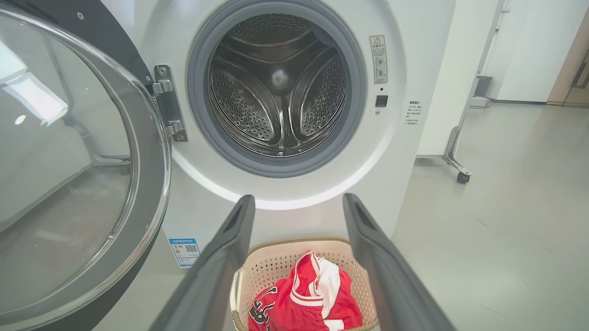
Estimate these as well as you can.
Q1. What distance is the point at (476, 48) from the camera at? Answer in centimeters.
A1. 92 cm

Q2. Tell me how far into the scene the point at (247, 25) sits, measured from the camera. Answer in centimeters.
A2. 38 cm

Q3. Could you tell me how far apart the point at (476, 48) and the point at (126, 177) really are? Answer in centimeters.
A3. 130 cm

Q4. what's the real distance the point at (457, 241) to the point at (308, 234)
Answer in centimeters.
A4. 55 cm

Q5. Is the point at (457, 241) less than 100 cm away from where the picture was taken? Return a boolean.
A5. true

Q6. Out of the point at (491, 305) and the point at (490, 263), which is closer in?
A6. the point at (491, 305)

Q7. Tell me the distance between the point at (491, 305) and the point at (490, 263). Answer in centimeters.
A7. 16 cm

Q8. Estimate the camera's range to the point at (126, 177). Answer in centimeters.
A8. 31 cm

